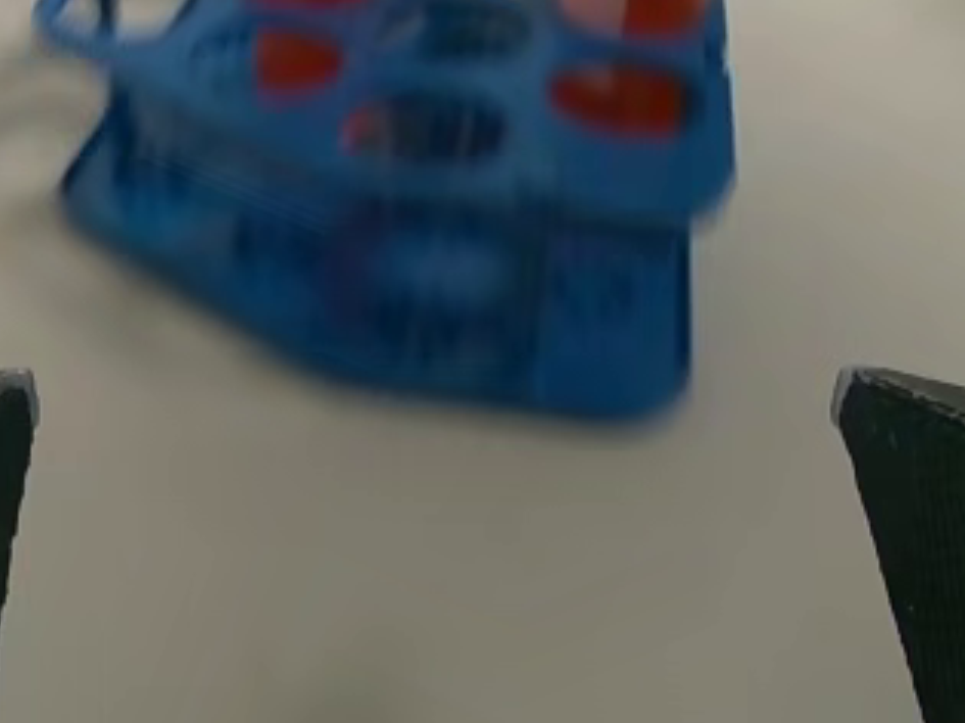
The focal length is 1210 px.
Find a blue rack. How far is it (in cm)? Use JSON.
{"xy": [519, 188], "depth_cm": 18.7}
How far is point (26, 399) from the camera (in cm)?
9.9
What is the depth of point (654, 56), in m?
0.22
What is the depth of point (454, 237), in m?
0.23
